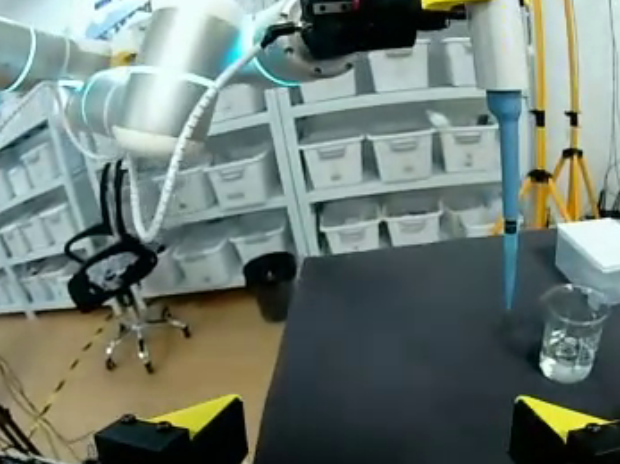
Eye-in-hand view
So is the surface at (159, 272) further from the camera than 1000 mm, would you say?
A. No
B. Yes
B.
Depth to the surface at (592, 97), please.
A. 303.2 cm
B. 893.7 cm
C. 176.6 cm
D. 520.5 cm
C.
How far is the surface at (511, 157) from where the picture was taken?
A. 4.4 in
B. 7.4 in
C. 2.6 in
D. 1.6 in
B.
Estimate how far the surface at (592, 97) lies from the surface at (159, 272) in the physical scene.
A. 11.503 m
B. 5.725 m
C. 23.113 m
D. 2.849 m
D.
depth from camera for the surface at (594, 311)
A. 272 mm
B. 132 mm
A.
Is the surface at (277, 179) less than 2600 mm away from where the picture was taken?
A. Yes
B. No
A.
